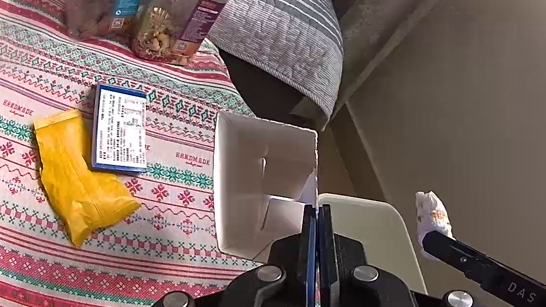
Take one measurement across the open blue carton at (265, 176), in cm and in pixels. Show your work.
Actual size ≈ 6.2 cm
Edges: (265, 120), (265, 249)
Size in pixels = 249 − 120 = 129 px
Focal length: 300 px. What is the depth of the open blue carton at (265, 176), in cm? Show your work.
Distance = focal length × actual size ÷ size in pixels = 300 × 6.2 ÷ 129 = 14.4 cm
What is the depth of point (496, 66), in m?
0.66
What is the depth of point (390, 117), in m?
0.89
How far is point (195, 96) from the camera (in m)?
0.35
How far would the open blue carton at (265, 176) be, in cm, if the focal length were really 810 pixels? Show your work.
Distance = focal length × actual size ÷ size in pixels = 810 × 6.2 ÷ 129 = 38.9 cm
